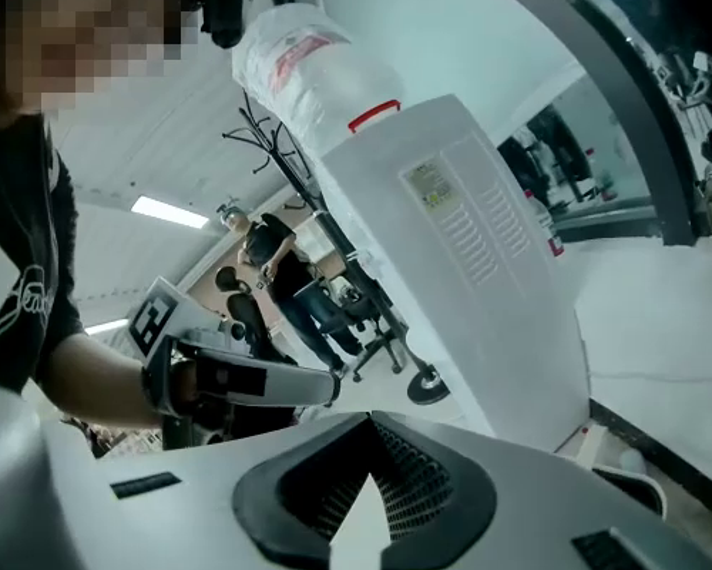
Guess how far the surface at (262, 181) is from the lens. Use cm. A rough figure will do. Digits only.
352
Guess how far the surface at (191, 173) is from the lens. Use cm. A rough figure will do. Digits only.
228
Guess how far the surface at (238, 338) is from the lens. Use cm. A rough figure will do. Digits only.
20
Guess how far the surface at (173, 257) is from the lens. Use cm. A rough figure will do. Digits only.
331
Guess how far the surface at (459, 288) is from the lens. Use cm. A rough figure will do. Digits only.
30
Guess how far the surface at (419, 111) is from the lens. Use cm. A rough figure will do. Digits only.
28
